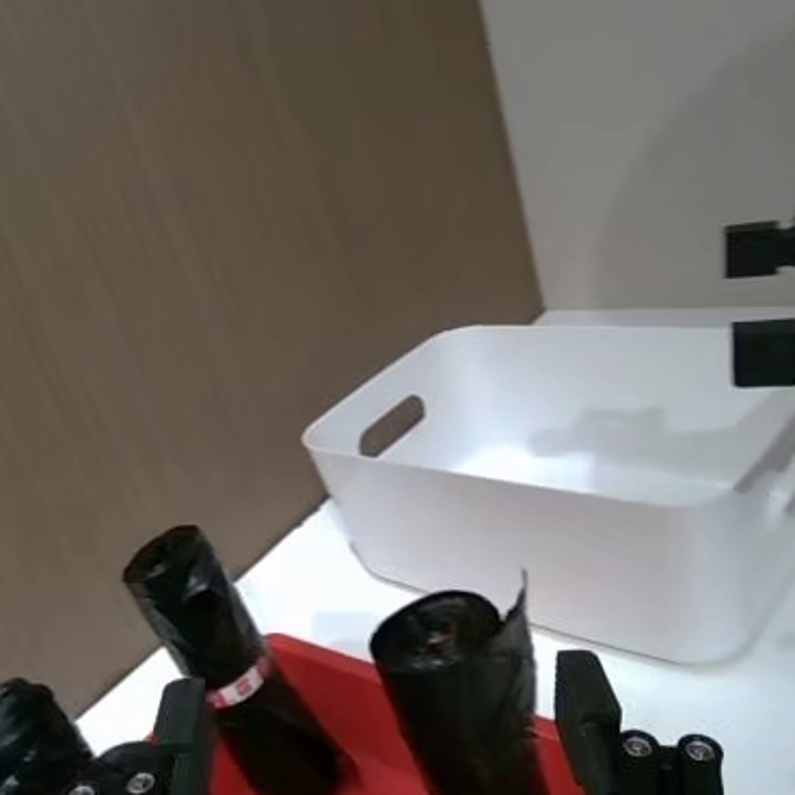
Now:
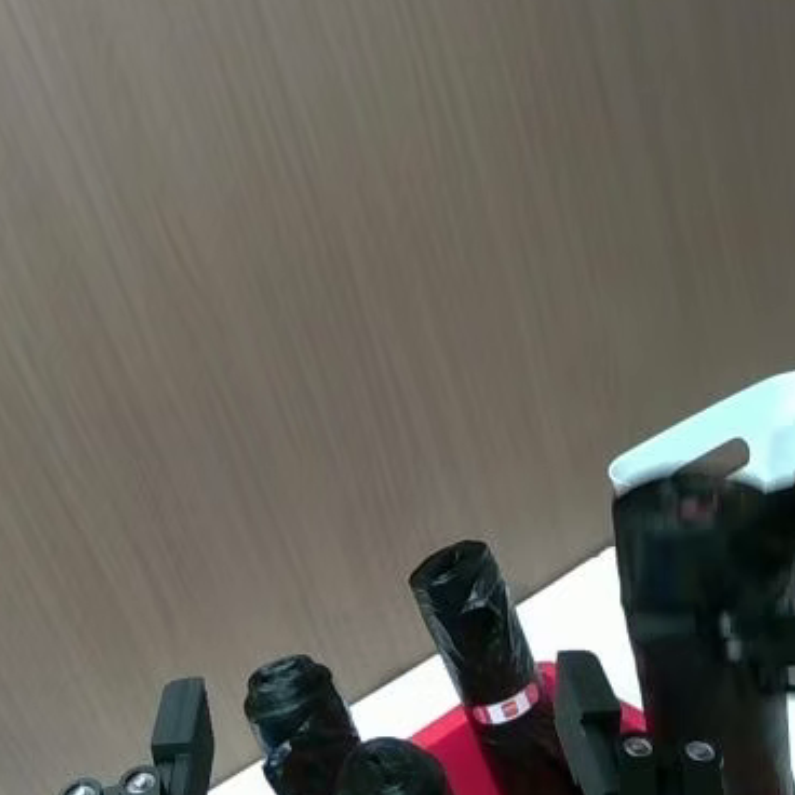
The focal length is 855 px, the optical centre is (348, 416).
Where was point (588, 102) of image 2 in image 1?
[243, 79]
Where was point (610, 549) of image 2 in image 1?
[317, 514]
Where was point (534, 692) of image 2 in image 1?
[265, 666]
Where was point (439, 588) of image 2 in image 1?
[157, 580]
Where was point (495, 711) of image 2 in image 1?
[230, 693]
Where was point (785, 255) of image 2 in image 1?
[431, 225]
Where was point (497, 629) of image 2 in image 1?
[222, 610]
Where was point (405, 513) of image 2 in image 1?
[104, 510]
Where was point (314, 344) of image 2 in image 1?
out of view
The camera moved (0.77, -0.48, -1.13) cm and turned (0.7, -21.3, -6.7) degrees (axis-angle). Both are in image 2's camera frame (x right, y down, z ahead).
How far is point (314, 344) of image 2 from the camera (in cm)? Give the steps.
Match in image 1: out of view, so can't triangulate
Depth ~ 57.0 cm
